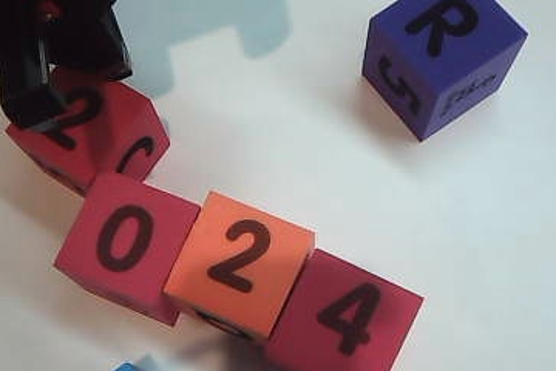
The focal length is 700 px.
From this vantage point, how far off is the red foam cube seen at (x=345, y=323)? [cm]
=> 29.1
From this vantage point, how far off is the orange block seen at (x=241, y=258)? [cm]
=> 30.2
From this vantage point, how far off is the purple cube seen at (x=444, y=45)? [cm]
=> 32.1
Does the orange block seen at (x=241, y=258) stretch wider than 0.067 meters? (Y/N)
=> N
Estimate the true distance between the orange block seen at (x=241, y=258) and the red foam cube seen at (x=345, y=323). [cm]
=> 5.2
